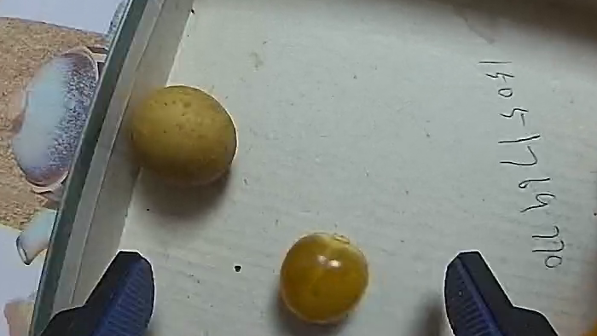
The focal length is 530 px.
Tell me the width of the yellow tomato near (323,277) in the real world.
0.8 in
Of the two, the yellow tomato near (323,277) and the tray near (379,50), which is closest to the camera?
The yellow tomato
Find the distance between the shallow box near (337,16) and the camera.
6.1 in
What's the depth to the handwritten number near (531,160)?
5.5 in
